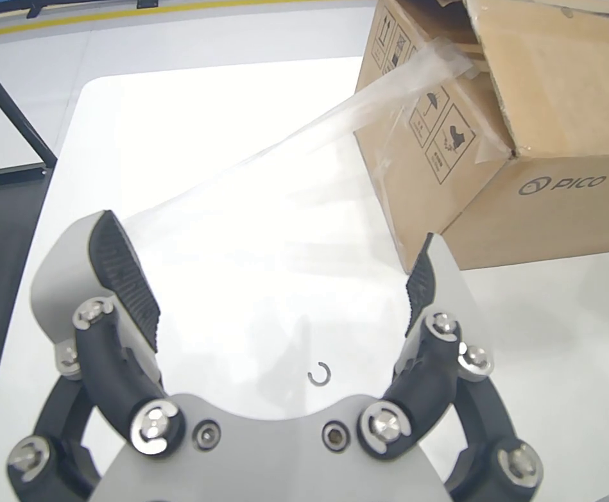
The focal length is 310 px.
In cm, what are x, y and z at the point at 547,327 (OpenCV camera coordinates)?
(22.3, 7.0, 30.1)

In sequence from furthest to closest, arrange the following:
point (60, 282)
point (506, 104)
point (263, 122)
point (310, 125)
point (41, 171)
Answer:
point (41, 171) → point (263, 122) → point (310, 125) → point (506, 104) → point (60, 282)

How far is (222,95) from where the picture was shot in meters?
0.421

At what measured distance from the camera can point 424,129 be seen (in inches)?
9.77

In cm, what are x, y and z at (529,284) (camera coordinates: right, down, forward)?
(22.1, 3.3, 32.0)

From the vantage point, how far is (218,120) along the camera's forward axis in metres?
0.398

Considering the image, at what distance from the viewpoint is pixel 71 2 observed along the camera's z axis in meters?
1.585

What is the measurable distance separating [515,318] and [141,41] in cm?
205.7

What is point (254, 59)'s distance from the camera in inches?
58.72

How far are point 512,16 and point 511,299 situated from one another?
241mm

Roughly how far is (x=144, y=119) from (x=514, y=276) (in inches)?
18.92

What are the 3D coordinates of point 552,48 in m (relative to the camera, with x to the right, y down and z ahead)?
(0.162, -0.130, 0.189)

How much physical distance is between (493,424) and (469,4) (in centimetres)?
23.2

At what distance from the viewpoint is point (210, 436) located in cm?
6.3

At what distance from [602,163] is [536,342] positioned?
173mm

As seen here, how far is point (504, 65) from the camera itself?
177mm

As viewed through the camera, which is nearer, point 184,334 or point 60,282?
point 60,282

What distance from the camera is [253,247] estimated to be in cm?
31.4

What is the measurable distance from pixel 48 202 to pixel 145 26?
1.912 meters

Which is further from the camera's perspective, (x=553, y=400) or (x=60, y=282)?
(x=553, y=400)

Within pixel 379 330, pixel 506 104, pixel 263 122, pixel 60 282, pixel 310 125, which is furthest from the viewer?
pixel 263 122

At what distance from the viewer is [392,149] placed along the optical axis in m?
0.304

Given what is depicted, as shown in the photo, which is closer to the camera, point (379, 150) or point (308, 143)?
point (308, 143)
